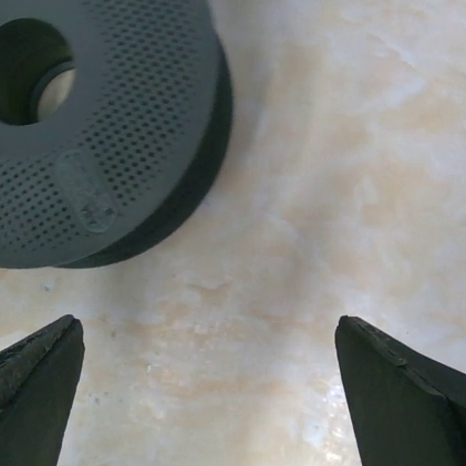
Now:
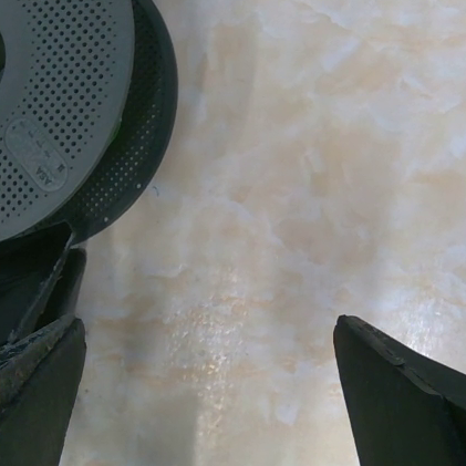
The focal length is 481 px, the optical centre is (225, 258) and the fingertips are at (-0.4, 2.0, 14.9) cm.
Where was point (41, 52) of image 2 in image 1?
[112, 88]
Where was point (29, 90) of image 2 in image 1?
[91, 122]
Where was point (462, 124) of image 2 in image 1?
out of view
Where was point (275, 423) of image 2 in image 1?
[300, 443]
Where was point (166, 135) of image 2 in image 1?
[223, 149]
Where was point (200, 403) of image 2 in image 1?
[227, 417]
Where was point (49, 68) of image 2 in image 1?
[117, 106]
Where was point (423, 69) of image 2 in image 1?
out of view
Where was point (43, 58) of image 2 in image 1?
[114, 94]
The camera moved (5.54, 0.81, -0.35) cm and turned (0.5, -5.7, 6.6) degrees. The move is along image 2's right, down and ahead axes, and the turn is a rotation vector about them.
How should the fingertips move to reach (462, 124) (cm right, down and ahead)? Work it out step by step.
Match in image 1: out of view, so can't triangulate
Depth ≈ 25.4 cm
Right of the camera ≈ 12.7 cm
Down from the camera ≈ -7.2 cm
From the fingertips = (right, down, depth) - fingertips = (12.7, -7.2, 25.4) - (-0.4, 2.0, 14.9) = (13.1, -9.2, 10.5) cm
Between the fingers? no
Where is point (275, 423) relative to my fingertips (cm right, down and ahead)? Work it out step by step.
Match in image 1: (300, 443)
Lens distortion: small
With the camera's turn undone = (300, 443) rotated by (-0.5, 5.7, -6.6) degrees = (372, 439)
Parallax in x = 372 - 275 = 97 px
Pixels from centre = 372 - 225 = 147 px
Depth = (focal length · move right - pixels from centre · move ahead) / parallax = (481 · 5.54 - 147 · (-0.35)) / 97 = (2664.74 - (-51.45)) / 97 = 2716.19 / 97 = 28.0 cm
Right of the camera = (x - centre x) · depth / focal length = (275 - 225) · 28.0 / 481 = 2.9 cm
Down from the camera = (y - centre y) · depth / focal length = (423 - 258) · 28.0 / 481 = 9.6 cm
From the fingertips = (right, down, depth) - fingertips = (2.9, 9.6, 28.0) - (-0.4, 2.0, 14.9) = (3.3, 7.6, 13.1) cm
Between the fingers? no
